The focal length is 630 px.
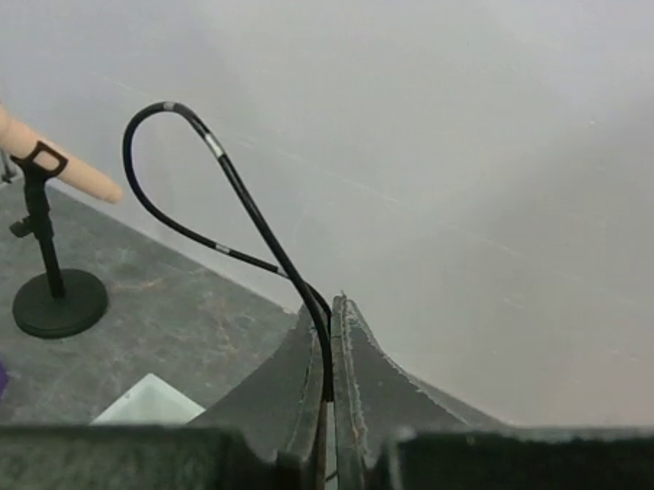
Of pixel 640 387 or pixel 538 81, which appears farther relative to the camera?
pixel 640 387

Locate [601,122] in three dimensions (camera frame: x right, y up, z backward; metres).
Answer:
(0.232, 0.104, -0.525)

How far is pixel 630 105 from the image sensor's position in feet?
1.660

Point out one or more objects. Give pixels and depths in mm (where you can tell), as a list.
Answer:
- microphone (21, 144): 655 mm
- black cable (219, 167)

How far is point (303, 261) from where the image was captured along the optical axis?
806 millimetres

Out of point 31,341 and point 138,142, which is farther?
point 138,142

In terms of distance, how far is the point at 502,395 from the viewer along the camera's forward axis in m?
0.744

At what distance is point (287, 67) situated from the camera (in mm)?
663

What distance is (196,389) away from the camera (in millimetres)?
749

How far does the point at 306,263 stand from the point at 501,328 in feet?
0.838

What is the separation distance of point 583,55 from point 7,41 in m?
0.780

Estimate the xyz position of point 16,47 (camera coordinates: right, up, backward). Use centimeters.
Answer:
(-44.1, 28.2, -88.9)

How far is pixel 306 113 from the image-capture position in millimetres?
682

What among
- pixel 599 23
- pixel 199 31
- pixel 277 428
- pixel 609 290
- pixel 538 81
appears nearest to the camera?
pixel 277 428

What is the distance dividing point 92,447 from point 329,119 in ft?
2.140

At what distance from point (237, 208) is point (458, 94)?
35.3cm

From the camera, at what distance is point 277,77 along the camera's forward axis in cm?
67.8

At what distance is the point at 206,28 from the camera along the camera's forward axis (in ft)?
2.278
